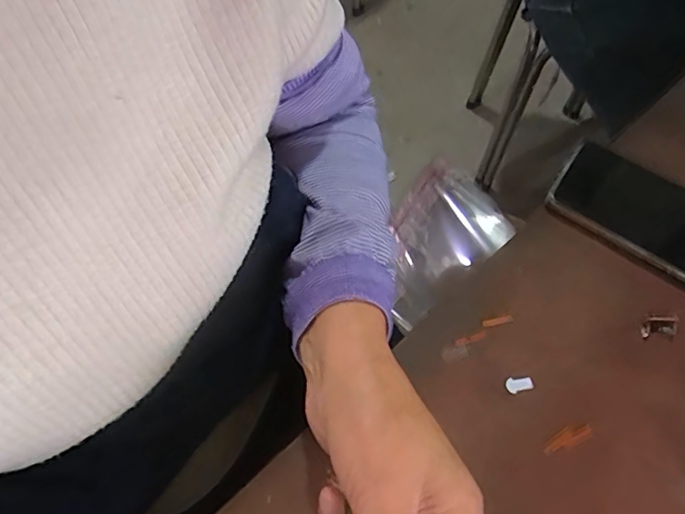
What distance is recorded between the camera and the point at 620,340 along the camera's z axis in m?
0.36

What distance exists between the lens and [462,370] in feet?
1.15

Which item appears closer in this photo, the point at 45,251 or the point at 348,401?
the point at 45,251

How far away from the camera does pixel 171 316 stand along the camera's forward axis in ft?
0.88

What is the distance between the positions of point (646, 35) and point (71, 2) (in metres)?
0.83

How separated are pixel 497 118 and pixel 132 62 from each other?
1294mm

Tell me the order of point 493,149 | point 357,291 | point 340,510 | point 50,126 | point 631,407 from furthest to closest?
point 493,149 > point 631,407 > point 357,291 > point 340,510 > point 50,126

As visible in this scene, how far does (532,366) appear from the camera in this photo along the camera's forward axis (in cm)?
35.3

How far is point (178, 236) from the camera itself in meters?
0.25

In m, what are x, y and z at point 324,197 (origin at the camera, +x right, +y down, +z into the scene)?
(-0.011, -0.037, 0.333)

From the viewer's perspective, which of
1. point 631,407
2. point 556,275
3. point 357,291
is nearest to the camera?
point 357,291

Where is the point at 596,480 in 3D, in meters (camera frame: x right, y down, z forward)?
(0.156, 0.136, 0.320)

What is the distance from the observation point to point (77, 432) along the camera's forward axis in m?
0.28

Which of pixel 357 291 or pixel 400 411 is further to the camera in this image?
pixel 357 291

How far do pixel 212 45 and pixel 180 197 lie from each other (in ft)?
0.23

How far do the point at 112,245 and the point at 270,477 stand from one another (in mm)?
167

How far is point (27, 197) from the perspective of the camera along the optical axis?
0.696 ft

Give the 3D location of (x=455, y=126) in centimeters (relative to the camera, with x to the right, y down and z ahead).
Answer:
(40.8, -46.7, 187.9)

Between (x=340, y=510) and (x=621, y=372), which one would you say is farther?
(x=621, y=372)

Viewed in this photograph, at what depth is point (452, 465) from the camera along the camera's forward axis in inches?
9.37

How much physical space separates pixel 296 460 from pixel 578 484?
17.2 centimetres

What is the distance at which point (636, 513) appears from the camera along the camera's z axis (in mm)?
312

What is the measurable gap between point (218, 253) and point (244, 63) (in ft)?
0.31
